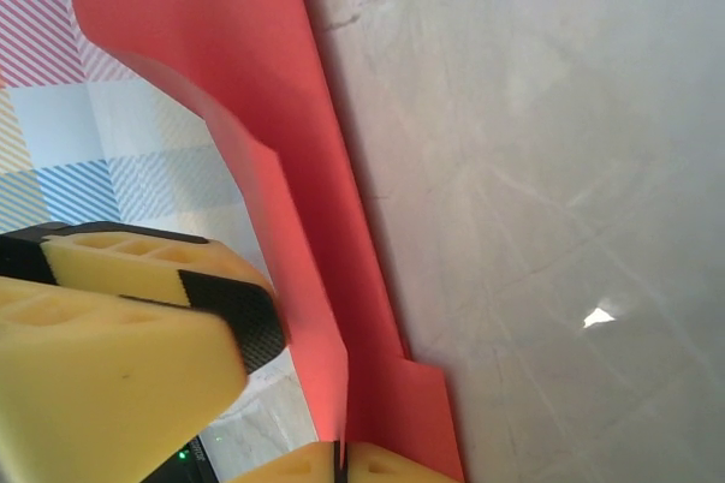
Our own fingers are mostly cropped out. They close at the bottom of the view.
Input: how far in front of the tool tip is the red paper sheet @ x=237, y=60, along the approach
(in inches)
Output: 1.2 in
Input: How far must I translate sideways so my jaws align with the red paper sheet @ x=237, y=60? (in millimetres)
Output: Left: 20 mm
